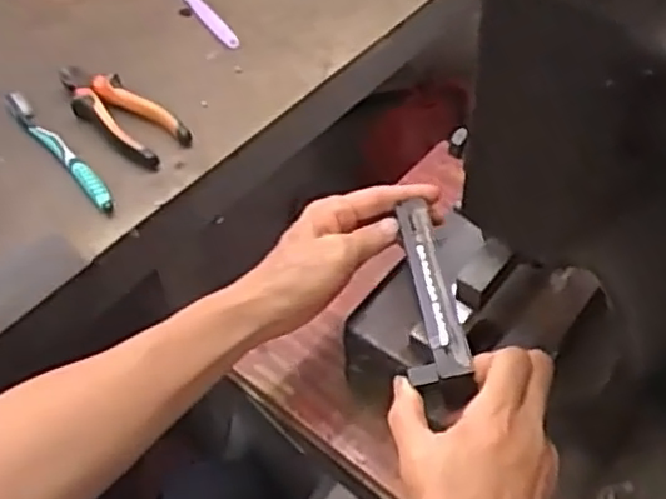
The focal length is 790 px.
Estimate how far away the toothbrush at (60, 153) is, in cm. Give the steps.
Opposite edges: (7, 94), (113, 210)
Actual size across the view ≈ 13.8 cm
Size in the image = √((113 − 7)² + (210 − 94)²) = 157 px
Distance = focal length × actual size / size in the image = 790 × 13.8 / 157 = 69.4 cm
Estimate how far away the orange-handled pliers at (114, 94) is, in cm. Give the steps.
Opposite edges: (71, 66), (185, 147)
Actual size across the view ≈ 12.8 cm
Size in the image = √((185 − 71)² + (147 − 66)²) = 140 px
Distance = focal length × actual size / size in the image = 790 × 12.8 / 140 = 72.2 cm
